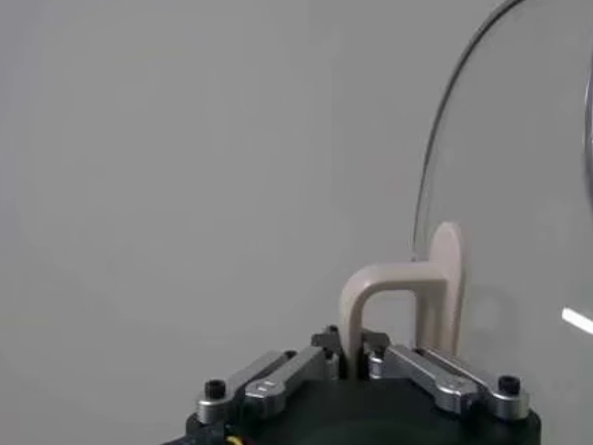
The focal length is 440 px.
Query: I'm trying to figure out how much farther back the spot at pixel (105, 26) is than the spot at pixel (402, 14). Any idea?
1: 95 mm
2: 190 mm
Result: 1
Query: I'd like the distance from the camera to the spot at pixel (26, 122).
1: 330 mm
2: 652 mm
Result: 2
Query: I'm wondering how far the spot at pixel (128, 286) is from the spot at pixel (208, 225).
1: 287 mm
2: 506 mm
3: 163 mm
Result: 3
